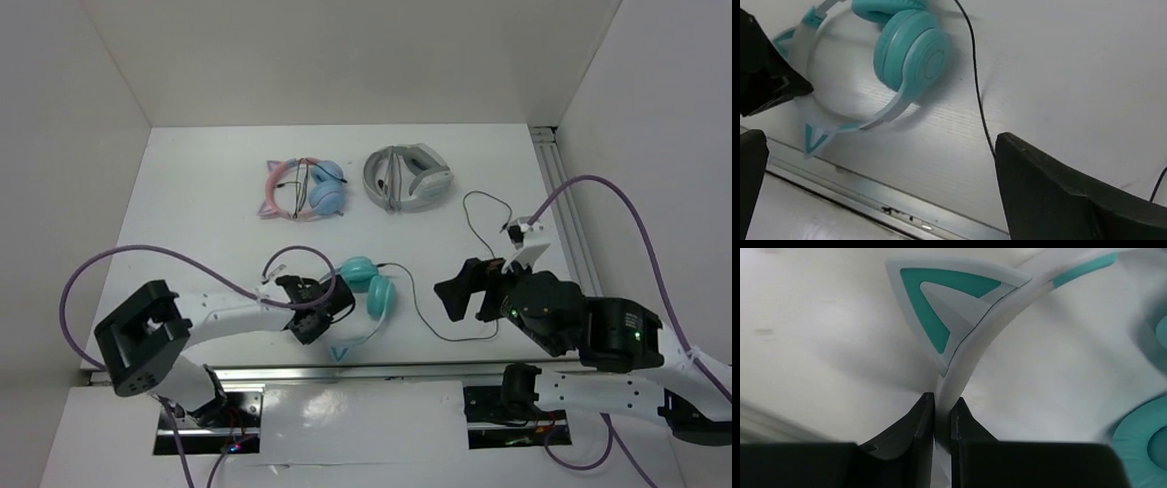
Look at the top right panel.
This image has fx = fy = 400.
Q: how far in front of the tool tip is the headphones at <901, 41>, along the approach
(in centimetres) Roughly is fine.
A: About 21 cm along the axis.
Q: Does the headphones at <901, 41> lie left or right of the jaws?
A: From what I can see, right.
